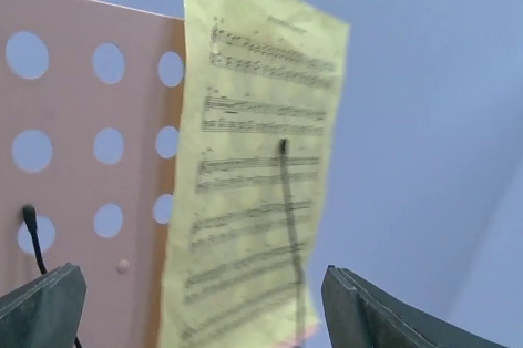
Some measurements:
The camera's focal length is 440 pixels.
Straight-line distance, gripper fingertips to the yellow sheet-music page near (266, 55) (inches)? 8.3 in
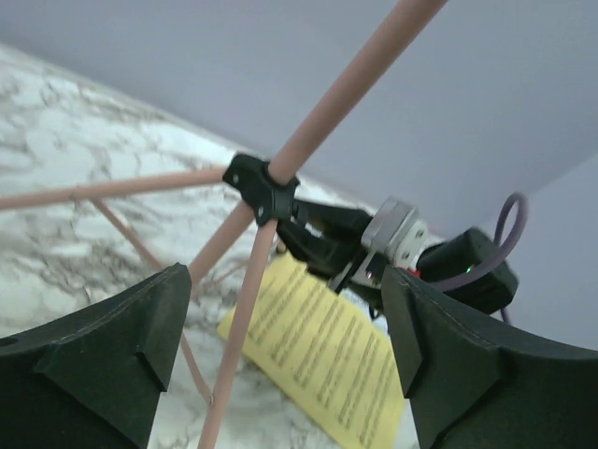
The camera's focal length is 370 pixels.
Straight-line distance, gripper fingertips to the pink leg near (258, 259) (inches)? 4.9 in
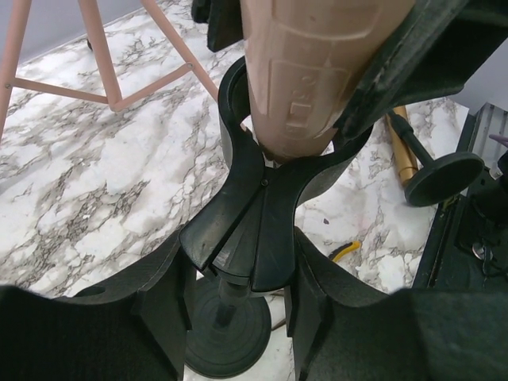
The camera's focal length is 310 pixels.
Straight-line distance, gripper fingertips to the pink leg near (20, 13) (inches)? 12.6 in
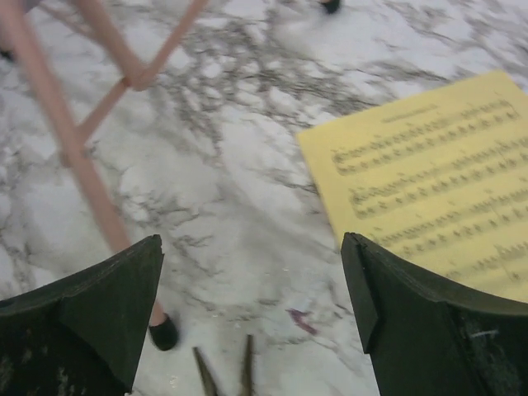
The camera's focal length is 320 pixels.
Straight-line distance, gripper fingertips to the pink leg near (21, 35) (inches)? 5.8 in
